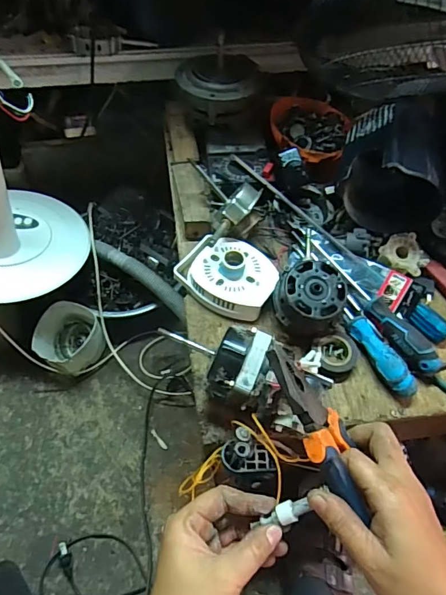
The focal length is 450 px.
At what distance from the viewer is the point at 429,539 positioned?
289 mm

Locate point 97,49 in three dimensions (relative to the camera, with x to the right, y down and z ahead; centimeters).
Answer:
(-20.0, -39.5, 72.1)

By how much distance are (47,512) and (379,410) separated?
57.3cm

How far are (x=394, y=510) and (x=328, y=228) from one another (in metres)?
0.452

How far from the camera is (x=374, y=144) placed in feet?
1.880

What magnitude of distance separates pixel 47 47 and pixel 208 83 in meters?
0.293

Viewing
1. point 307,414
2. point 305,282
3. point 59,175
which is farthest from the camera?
point 59,175

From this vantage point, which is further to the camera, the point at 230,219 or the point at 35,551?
the point at 35,551

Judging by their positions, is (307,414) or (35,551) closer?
(307,414)

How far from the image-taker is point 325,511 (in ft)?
1.017

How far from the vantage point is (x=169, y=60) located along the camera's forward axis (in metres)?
0.772

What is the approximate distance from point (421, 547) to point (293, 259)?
1.353 ft

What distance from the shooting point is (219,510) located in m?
0.335

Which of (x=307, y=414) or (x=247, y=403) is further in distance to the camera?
(x=247, y=403)

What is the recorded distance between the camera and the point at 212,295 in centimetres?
58.4

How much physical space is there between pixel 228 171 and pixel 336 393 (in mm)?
367

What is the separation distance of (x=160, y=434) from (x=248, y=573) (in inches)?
21.73

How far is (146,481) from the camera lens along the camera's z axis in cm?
78.9

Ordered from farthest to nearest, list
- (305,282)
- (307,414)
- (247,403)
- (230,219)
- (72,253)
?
(72,253)
(230,219)
(305,282)
(247,403)
(307,414)

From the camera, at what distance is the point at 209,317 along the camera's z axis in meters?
0.592

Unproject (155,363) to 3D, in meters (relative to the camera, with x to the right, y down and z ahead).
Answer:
(-0.139, 0.136, 0.922)

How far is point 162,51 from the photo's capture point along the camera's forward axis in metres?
0.758

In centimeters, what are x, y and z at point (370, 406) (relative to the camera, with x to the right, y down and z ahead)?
(17.6, 13.0, 53.6)
